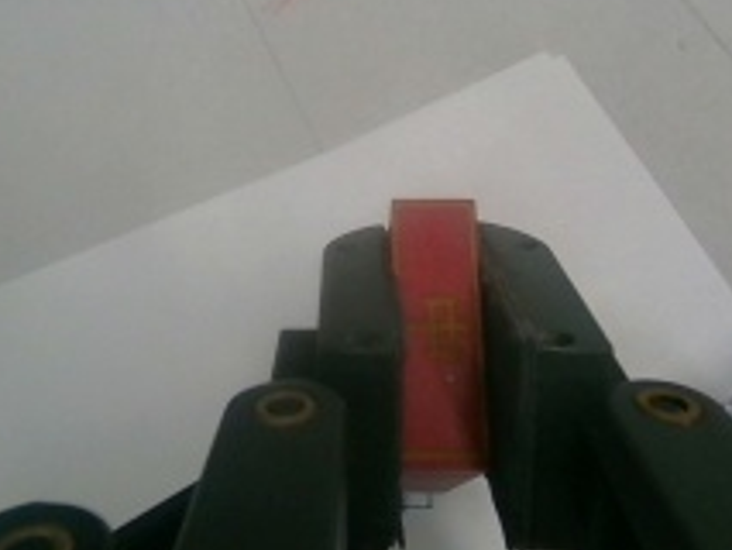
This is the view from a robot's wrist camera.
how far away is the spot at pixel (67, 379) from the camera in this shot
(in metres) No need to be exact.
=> Around 0.14 metres.
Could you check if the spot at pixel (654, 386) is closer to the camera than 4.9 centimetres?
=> no
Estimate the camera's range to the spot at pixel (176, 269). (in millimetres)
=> Roughly 151 millimetres.
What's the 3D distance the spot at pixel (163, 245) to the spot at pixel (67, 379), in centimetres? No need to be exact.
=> Just about 3 centimetres.
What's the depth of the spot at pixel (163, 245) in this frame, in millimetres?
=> Roughly 153 millimetres.
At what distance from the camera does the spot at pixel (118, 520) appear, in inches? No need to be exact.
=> About 5 inches from the camera.
